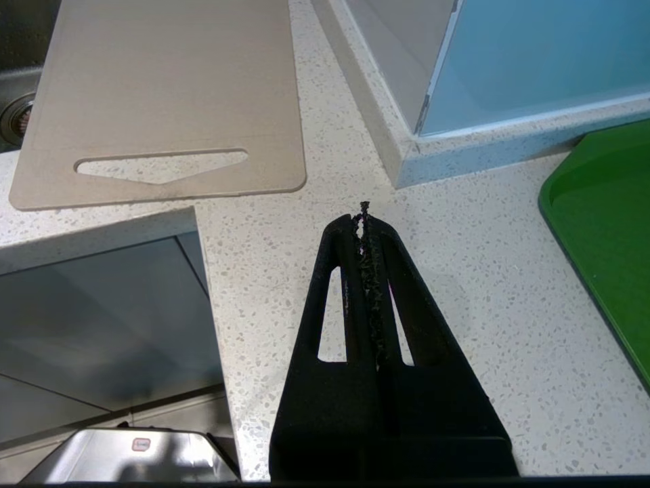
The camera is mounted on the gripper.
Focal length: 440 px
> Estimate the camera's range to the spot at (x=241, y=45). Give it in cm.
43.3 centimetres
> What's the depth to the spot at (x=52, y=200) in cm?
34.0 centimetres
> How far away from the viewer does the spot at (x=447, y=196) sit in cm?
37.0 centimetres
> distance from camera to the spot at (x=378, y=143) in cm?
37.8 centimetres
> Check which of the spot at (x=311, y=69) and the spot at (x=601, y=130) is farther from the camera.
the spot at (x=311, y=69)
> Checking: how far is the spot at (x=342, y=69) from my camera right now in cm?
42.6 centimetres
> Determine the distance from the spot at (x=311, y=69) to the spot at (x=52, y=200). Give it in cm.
26.2 centimetres
